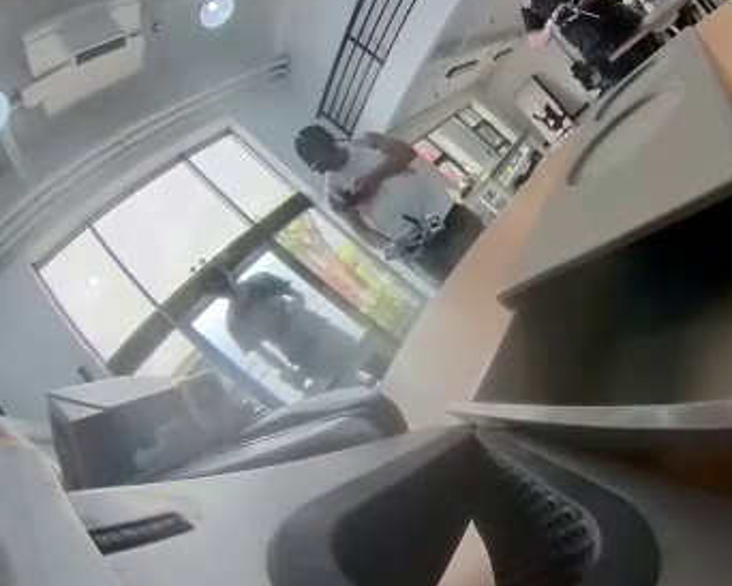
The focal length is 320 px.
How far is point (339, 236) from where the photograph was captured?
254.42 inches

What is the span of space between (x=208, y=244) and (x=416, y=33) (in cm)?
483.3

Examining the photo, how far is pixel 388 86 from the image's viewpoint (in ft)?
17.168

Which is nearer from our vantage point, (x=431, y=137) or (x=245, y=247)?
(x=245, y=247)

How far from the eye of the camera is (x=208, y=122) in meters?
5.949

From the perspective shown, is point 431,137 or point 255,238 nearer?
point 255,238

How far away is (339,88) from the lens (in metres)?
6.006

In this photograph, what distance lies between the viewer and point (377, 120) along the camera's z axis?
5921 mm

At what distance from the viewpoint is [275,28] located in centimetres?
573.2

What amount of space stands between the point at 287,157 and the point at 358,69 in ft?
7.078

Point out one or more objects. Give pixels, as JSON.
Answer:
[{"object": "open drawer", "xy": [673, 338]}]

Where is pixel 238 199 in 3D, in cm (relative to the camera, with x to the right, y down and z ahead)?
(-241.8, -165.6, 608.8)

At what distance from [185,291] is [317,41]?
503.1 cm

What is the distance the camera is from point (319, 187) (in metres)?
6.383

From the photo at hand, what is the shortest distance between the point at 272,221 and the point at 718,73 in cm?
639.3

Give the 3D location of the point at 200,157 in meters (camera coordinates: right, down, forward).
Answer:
(-3.330, -2.486, 6.092)

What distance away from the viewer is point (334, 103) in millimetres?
6352

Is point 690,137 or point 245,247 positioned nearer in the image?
point 690,137
